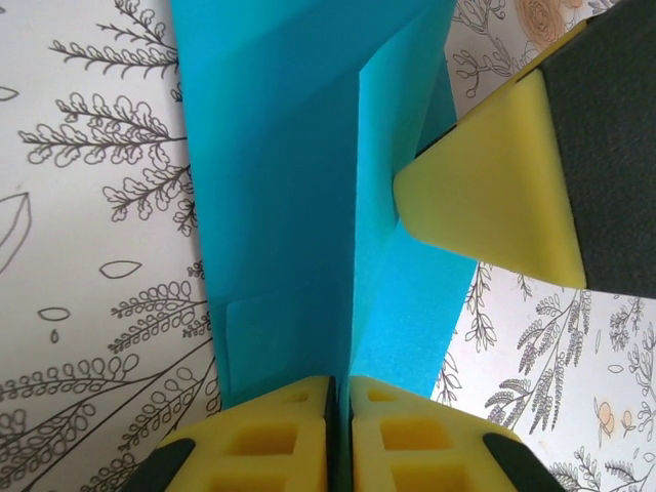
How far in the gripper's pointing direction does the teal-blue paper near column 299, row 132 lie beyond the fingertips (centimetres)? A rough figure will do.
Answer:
3
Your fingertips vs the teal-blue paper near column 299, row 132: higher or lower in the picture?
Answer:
lower
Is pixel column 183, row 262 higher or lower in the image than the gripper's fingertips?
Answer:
higher
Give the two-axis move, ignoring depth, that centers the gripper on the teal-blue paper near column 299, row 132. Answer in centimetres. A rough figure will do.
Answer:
1 left and 5 up
